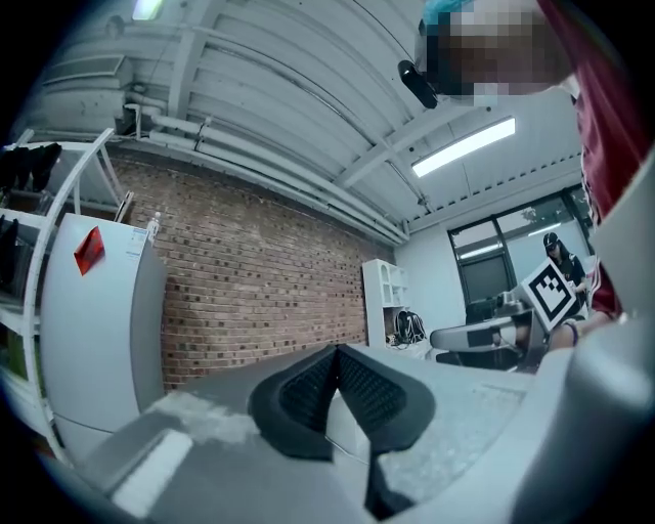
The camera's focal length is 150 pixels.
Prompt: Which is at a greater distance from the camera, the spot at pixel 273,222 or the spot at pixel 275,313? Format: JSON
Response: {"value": "spot at pixel 273,222"}

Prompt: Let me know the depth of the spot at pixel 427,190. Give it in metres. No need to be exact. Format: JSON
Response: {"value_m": 2.0}

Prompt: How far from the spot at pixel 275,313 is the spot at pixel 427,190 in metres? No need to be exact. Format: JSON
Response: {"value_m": 2.6}

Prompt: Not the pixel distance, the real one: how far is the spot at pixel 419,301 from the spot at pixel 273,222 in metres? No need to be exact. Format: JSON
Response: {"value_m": 2.6}

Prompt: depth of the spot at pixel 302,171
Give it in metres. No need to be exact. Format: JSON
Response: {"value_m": 1.3}

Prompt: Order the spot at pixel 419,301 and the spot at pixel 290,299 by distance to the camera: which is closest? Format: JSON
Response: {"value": "spot at pixel 290,299"}

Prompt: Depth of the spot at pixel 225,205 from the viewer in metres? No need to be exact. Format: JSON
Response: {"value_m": 1.2}

